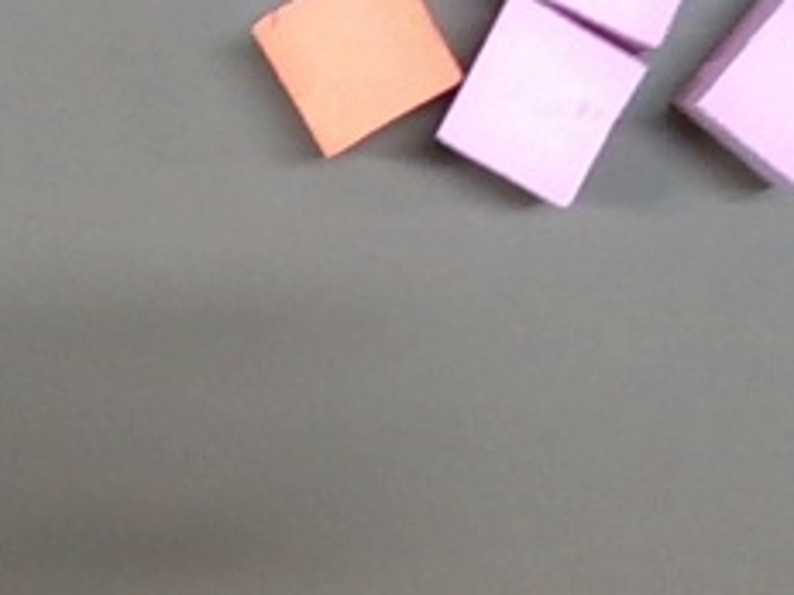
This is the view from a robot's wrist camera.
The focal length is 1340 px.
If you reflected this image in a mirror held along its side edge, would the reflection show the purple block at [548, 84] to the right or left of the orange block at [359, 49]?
Left

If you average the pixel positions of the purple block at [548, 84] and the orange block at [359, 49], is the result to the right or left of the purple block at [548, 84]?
Left

